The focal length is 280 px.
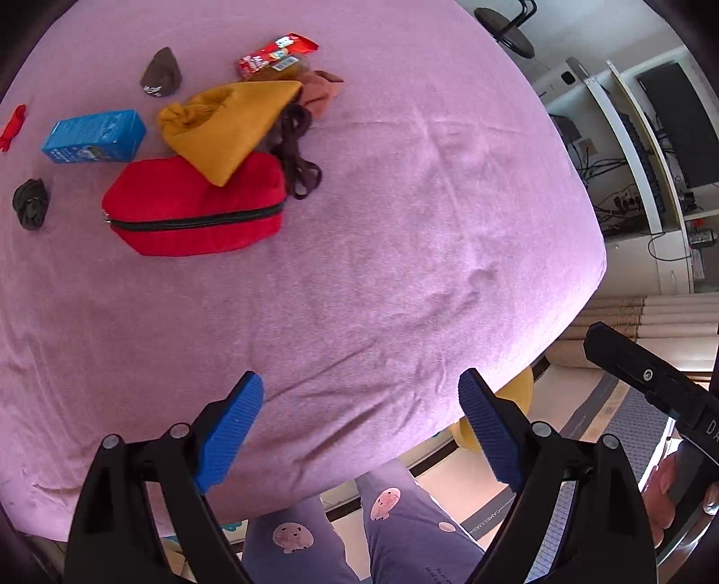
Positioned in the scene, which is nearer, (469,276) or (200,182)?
(200,182)

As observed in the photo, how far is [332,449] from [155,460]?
213 millimetres

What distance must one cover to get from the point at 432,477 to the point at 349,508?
0.943ft

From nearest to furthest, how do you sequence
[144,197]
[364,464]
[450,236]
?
1. [144,197]
2. [364,464]
3. [450,236]

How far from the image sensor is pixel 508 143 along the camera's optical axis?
33.5 cm

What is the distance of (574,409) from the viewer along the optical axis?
62.9 cm

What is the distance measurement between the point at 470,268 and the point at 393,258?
3.77 inches

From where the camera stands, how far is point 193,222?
199mm

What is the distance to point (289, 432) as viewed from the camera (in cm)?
23.3

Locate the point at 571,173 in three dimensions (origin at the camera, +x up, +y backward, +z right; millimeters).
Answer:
(266, -408, 443)

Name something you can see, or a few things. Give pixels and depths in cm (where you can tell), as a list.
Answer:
- red zip pouch [197, 210]: 19.6 cm
- dark sock ball [31, 202]
- blue carton [94, 136]
- pink bed [404, 224]: 27.8 cm
- small red wrapper [12, 126]
- peach cloth [321, 90]: 21.5 cm

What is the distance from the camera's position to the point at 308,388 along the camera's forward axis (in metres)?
0.244

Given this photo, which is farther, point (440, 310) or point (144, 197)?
point (440, 310)

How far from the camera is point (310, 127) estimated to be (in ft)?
0.839

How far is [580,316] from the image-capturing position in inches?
34.25

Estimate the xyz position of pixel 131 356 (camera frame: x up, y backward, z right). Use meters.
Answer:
(-0.055, -0.197, -0.224)

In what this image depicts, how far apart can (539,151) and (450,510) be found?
0.846 metres

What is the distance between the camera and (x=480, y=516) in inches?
18.66
